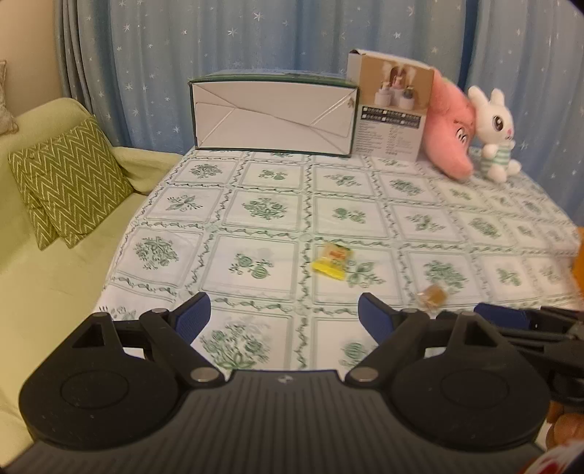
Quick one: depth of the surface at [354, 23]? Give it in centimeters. Its depth is about 56.0 centimeters.
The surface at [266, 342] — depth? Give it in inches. The surface at [266, 342] sits about 7.9 inches away.
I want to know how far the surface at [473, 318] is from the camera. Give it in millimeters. 77 millimeters, roughly.
